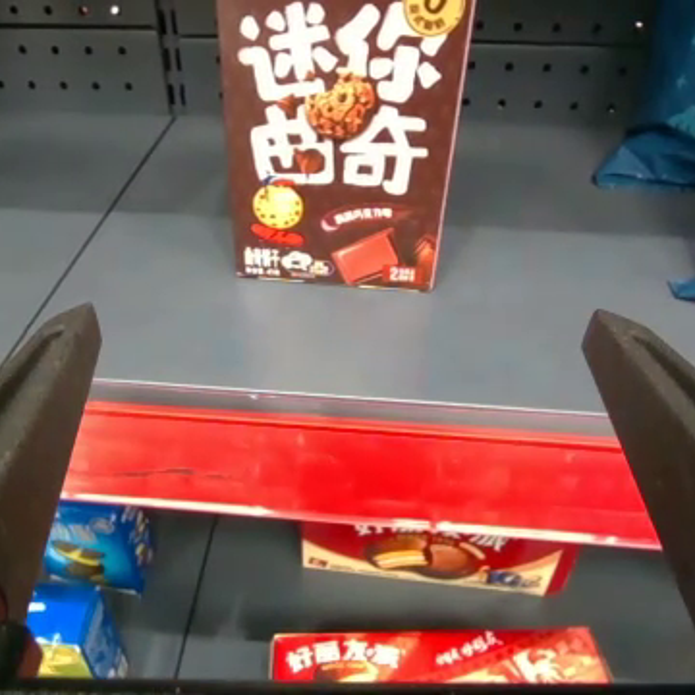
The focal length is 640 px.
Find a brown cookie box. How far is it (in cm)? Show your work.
Location: (344, 134)
Opposite edges: (228, 144), (452, 144)
Size in pixels = 452 - 228 = 224 px
Real size ≈ 9.0 cm
Distance from the camera = focal length × real size / size in pixels = 640 × 9.0 / 224 = 25.7 cm
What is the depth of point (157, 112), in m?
0.475
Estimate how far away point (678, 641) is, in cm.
60.7
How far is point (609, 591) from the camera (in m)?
0.643
